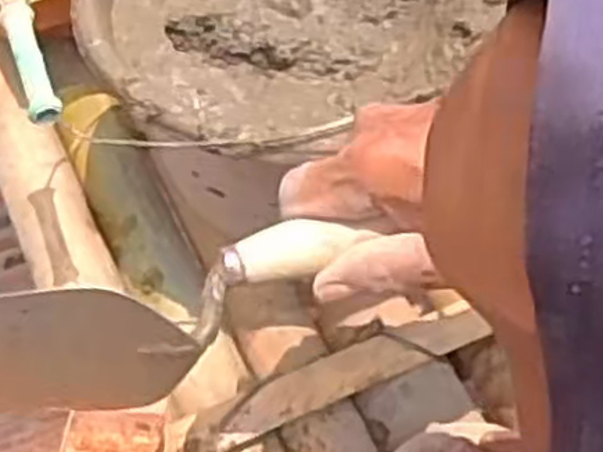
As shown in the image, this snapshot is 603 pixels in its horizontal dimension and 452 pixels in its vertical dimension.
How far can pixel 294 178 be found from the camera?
17.07 inches

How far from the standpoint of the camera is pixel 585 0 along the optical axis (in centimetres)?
18.6

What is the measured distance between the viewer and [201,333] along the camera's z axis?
41.0 centimetres

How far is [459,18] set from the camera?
24.29 inches

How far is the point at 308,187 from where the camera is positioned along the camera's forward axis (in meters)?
0.424

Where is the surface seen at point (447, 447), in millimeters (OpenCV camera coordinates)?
(83, 130, 603)

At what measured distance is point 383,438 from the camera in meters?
0.638

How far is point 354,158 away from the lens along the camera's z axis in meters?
0.404

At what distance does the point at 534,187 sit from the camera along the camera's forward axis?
19.5cm

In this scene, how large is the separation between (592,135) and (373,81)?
0.435 meters

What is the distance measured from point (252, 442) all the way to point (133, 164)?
0.747 ft

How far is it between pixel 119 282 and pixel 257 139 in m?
0.217

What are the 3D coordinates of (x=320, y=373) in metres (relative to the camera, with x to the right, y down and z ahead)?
(0.010, 0.093, 0.627)

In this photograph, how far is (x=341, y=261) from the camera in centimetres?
42.4

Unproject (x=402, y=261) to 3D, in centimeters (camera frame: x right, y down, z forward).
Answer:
(4.0, 1.4, 41.5)
